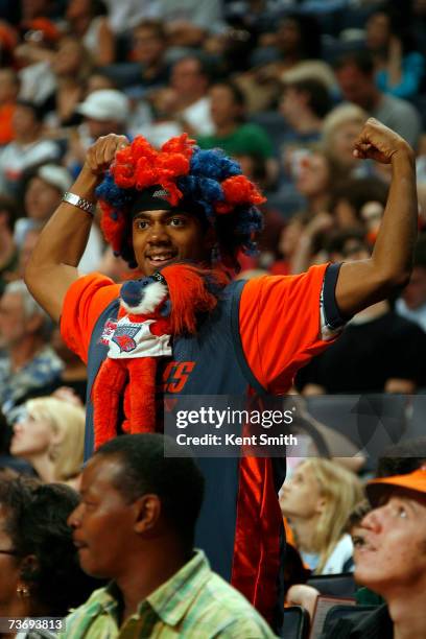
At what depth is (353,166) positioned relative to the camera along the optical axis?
1695 centimetres

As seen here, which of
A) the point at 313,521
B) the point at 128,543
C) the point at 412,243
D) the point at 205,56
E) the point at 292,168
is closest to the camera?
the point at 128,543

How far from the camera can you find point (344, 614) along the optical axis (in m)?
7.12

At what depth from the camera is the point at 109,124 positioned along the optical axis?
1908cm

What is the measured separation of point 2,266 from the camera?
18.0 metres

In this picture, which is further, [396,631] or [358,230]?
[358,230]

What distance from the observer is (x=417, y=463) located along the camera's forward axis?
7090 millimetres

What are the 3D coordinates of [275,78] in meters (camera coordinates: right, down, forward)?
(0.50, -1.94, 21.42)

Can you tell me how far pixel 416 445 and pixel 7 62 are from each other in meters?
17.9

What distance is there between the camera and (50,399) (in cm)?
1220

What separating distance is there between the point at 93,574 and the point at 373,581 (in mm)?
769

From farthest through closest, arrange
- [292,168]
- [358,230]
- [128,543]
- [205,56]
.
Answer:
[205,56] → [292,168] → [358,230] → [128,543]

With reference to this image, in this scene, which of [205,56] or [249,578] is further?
[205,56]

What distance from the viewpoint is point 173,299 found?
6.66 meters

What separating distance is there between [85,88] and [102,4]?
3.00 m

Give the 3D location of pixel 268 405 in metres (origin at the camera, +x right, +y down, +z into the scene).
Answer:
(0.14, 0.22, 6.69)

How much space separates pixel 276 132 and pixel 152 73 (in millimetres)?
2460

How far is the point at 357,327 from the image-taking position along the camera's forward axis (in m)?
13.4

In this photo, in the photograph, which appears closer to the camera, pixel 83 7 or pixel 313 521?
pixel 313 521

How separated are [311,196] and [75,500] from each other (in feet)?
32.9

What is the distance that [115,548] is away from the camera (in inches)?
206

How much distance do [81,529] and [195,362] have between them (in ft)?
4.56

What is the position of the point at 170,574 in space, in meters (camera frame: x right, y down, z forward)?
(-0.08, 0.50, 5.20)
